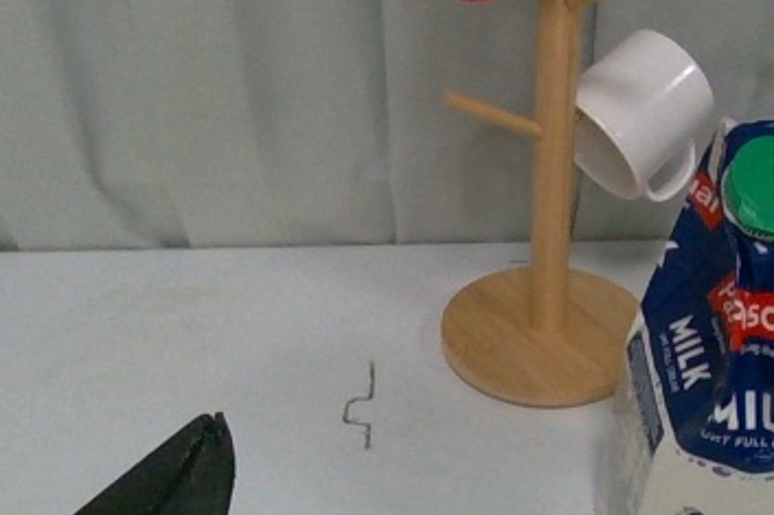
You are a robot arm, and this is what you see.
Robot, is the milk at (x=715, y=391) under 85 millimetres from your finger tips? True or false?

false

